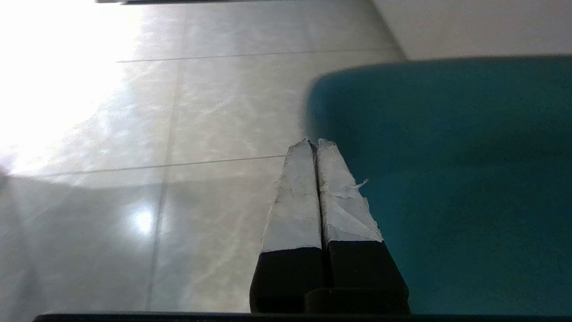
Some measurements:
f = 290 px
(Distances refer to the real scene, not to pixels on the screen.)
### What is the direct line distance between the point at (184, 285) and the point at (212, 287)?
~0.073 metres.

### Please compare the point at (195, 135) and the point at (184, 285) and say which is nearer to the camera.
The point at (184, 285).

### Need depth of the point at (264, 22) from the camera.
~1.486 metres.

### distance from camera to the point at (435, 23)?
~0.994 metres.

